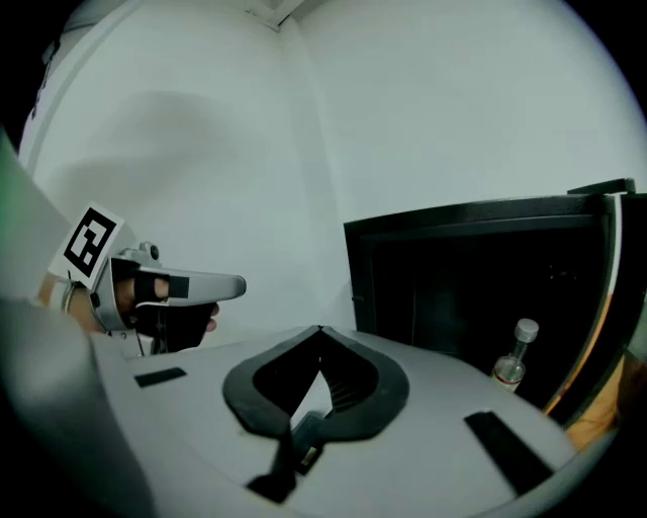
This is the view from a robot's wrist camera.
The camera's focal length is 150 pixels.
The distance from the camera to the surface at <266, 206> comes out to 488 millimetres.
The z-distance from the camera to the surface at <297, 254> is 583 millimetres.
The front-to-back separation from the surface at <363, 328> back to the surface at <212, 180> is 131 millimetres.
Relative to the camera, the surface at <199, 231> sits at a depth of 330 millimetres.
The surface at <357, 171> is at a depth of 507 millimetres.
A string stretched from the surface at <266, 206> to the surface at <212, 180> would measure 187 millimetres.
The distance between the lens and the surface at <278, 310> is 503 millimetres.
